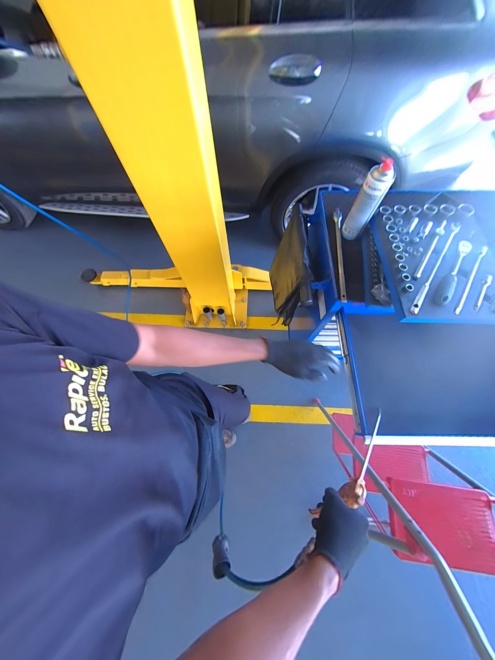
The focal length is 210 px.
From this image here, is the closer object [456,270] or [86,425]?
[86,425]

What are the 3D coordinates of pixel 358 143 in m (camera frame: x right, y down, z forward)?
(0.596, -1.007, 1.142)

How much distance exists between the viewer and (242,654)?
0.269 m

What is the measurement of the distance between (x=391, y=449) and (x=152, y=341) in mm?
1168

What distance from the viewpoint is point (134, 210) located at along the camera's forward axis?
67.81 inches

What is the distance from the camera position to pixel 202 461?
44.8cm

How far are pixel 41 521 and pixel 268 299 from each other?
158.9 centimetres

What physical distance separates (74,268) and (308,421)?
6.930ft

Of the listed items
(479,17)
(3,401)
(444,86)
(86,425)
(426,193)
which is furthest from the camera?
(444,86)

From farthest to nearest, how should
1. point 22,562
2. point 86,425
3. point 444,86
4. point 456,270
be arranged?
point 444,86 → point 456,270 → point 86,425 → point 22,562

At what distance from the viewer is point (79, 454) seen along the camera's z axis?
0.607 ft

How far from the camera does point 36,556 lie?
0.449 ft

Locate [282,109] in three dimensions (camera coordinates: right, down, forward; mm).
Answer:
(183, -1142, 1099)

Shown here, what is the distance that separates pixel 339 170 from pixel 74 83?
138.6 centimetres

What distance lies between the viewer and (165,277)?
164.1 cm

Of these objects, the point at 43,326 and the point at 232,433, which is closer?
the point at 43,326

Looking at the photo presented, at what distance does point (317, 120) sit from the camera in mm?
1110

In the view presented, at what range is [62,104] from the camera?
1041mm

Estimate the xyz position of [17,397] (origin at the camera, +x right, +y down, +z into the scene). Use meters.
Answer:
(-0.179, 0.053, 0.165)

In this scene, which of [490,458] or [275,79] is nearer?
[275,79]

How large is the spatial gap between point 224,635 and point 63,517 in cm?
32.2

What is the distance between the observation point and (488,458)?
1277 millimetres

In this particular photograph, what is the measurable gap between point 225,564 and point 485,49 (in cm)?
233.3
